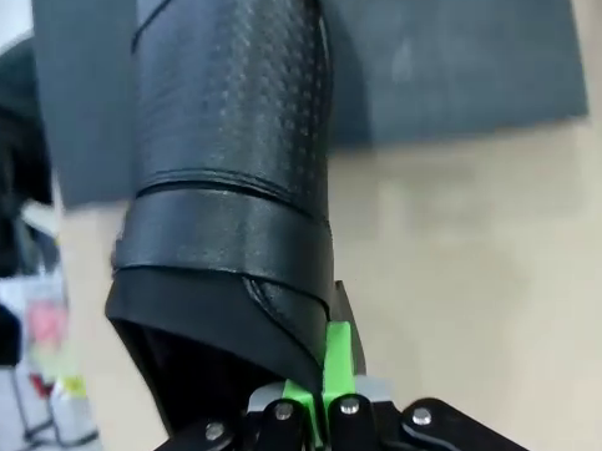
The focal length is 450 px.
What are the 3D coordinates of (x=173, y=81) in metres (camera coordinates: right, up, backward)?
(-0.039, 0.044, -0.130)

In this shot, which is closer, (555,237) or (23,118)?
(555,237)

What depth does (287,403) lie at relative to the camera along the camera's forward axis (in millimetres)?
109

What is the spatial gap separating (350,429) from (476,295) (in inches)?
10.95

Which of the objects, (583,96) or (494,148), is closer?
(583,96)

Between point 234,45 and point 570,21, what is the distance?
0.835 ft

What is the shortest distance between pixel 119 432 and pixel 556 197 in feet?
1.61

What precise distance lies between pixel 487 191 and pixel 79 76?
0.35m

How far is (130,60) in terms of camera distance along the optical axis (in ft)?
1.07

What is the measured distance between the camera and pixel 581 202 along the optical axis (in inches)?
12.62

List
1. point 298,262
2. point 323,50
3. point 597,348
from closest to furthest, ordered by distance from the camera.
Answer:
point 298,262 < point 323,50 < point 597,348

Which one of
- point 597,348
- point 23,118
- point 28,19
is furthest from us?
point 28,19

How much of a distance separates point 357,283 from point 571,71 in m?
0.23

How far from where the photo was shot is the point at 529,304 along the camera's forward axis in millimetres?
332

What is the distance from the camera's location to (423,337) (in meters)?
0.35

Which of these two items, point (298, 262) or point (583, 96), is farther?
point (583, 96)

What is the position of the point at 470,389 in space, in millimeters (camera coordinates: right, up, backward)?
(141, -137, -343)

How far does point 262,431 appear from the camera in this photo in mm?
99

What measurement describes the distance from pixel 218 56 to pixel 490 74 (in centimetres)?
21.6

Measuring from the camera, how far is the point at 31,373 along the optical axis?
1.42m

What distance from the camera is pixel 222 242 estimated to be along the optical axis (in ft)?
0.37

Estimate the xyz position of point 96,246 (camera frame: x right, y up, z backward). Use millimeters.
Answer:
(-212, -21, -438)

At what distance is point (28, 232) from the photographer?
4.606 ft
